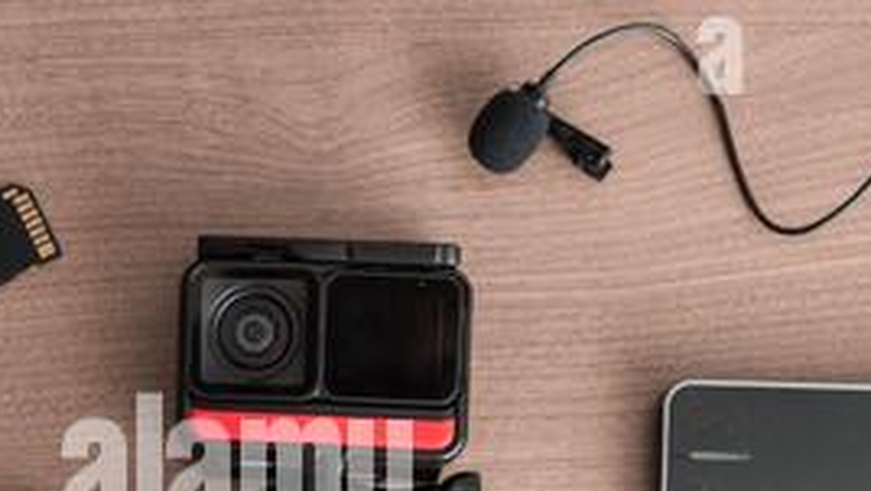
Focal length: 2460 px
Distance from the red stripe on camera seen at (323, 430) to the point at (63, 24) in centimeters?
14
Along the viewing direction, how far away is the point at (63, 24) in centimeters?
67
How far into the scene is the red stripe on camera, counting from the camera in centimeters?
64
